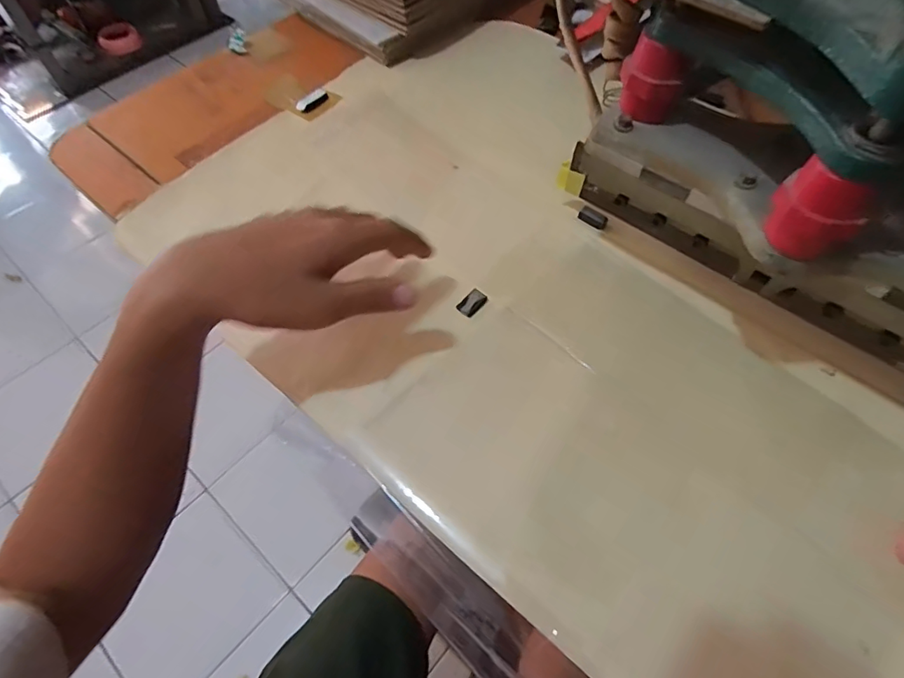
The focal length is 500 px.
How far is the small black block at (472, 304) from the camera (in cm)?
37.9
